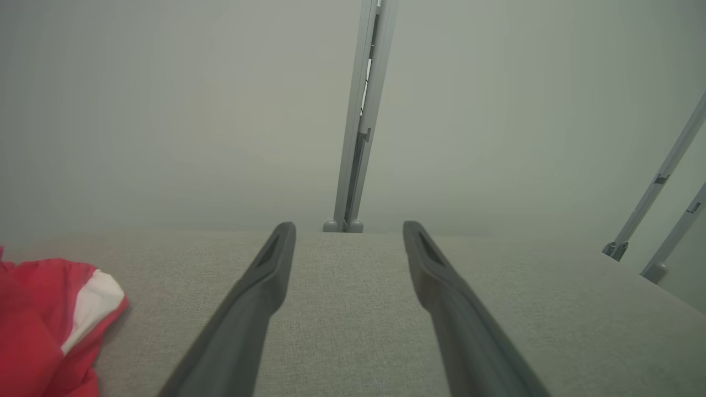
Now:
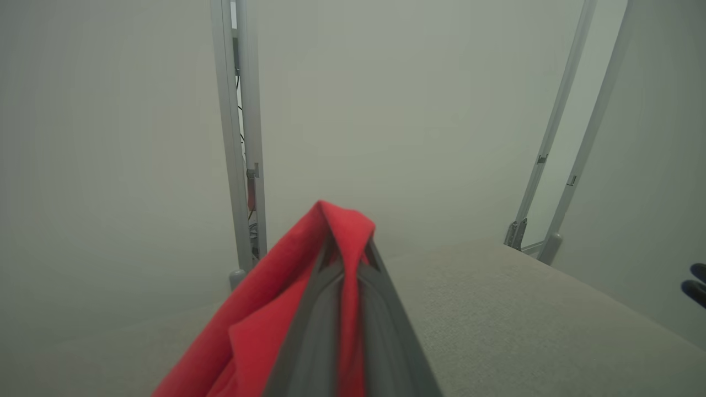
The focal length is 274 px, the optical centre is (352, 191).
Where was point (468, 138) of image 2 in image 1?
[578, 140]
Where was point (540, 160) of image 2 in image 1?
[659, 180]
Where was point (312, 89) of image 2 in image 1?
[431, 68]
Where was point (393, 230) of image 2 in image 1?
[478, 219]
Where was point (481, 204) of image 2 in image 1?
[579, 215]
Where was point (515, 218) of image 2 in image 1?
[615, 238]
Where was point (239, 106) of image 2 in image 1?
[366, 79]
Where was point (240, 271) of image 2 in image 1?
[333, 222]
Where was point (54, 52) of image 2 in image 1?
[242, 13]
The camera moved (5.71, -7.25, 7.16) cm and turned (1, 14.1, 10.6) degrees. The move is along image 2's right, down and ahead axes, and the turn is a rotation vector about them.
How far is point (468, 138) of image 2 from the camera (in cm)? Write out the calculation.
Same point in image 1: (578, 140)
Lens distortion: too large to triangulate
Depth by eye: about 83.5 cm
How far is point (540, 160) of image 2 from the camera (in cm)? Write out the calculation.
Same point in image 1: (659, 180)
Lens distortion: too large to triangulate
Depth by eye: about 101.4 cm
